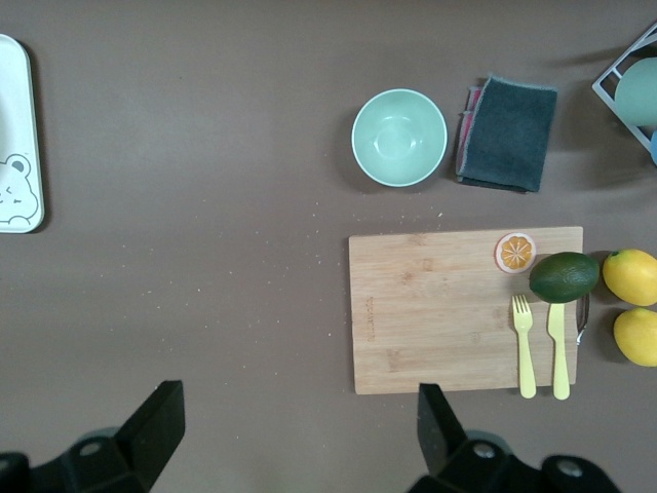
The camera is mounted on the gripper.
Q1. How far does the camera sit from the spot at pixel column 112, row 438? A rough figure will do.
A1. 11 centimeters

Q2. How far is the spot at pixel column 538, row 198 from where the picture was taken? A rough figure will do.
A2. 56 centimeters

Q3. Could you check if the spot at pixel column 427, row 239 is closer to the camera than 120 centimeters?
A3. yep

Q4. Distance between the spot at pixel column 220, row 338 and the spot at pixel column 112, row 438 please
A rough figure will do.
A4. 51 centimeters

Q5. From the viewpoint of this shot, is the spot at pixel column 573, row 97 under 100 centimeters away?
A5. yep

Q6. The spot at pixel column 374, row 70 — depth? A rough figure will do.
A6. 54 centimeters

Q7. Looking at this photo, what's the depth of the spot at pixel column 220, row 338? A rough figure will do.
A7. 60 centimeters

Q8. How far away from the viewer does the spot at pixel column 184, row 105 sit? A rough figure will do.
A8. 55 centimeters

